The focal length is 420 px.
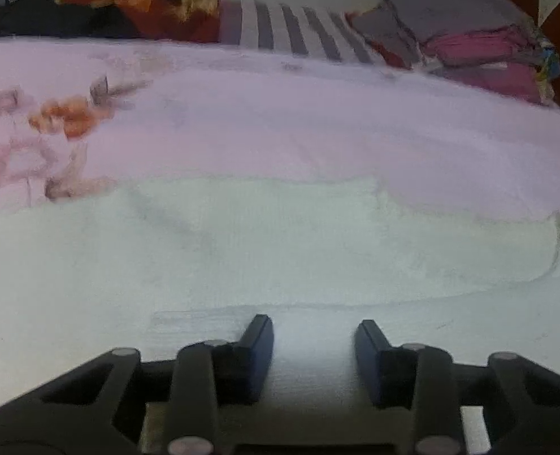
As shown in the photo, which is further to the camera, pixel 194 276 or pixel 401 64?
pixel 401 64

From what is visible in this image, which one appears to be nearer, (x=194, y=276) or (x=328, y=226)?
(x=194, y=276)

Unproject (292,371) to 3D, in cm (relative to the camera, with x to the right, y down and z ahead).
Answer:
(0.4, 5.2, 14.4)

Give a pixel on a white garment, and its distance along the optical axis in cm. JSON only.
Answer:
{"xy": [270, 252], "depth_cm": 18.3}

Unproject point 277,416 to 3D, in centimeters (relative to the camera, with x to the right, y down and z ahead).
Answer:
(-0.2, 6.3, 13.0)

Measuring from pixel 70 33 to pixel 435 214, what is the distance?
0.875 meters

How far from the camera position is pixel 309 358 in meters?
0.149

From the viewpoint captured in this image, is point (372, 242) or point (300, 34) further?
point (300, 34)

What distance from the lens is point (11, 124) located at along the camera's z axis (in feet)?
0.716

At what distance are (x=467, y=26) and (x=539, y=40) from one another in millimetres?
279

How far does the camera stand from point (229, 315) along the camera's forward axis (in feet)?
0.515

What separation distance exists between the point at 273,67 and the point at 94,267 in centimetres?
24.7

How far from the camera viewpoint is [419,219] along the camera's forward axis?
220mm

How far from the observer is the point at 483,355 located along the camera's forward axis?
160mm

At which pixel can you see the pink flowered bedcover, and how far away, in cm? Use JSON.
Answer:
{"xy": [326, 116], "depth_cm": 28.6}

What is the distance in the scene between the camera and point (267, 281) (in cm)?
17.2

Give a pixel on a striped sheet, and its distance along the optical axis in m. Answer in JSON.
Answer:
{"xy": [292, 26], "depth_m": 1.333}

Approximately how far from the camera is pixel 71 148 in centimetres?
21.2

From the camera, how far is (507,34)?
1096 mm

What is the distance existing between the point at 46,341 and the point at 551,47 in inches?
61.90
